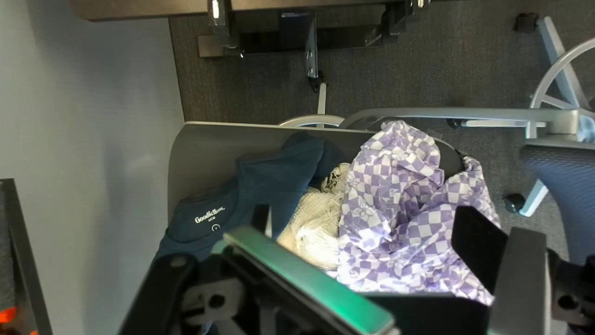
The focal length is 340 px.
What's the range from the camera to the cream cloth? 43.4 cm
I want to know how far pixel (x=206, y=99) is from pixel (x=21, y=184). 81.6 cm
Farther one, pixel (x=566, y=147) or the navy shirt? the navy shirt
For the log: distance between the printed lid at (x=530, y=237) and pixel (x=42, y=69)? not in frame
checking depth order, pixel (x=411, y=78) or pixel (x=101, y=20) nearer the camera? pixel (x=101, y=20)
